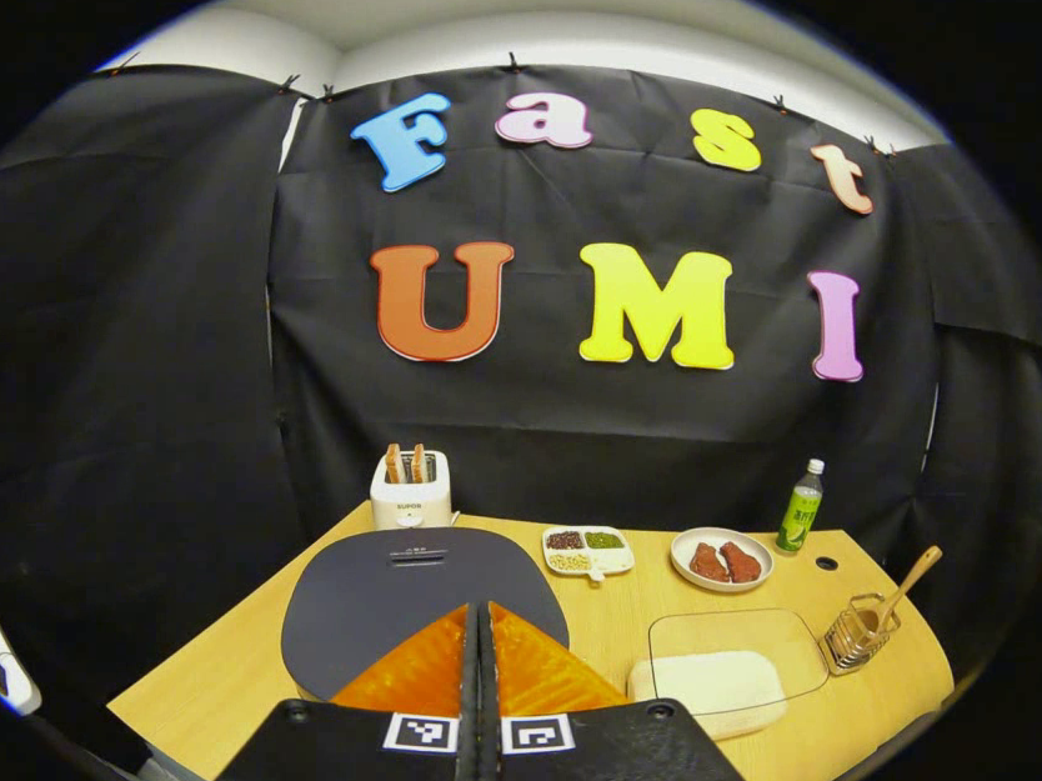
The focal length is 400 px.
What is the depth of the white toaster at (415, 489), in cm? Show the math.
Real size ~ 11.8 cm
Opposite edges: (370, 492), (450, 487)
Apparent size = sqrt((450 - 370)**2 + (492 - 487)**2) = 80 px
Distance from the camera = focal length * real size / apparent size = 400 * 11.8 / 80 = 59.0 cm
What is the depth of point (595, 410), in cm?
82.5
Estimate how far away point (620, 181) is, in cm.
69.0
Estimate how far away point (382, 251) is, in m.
0.795
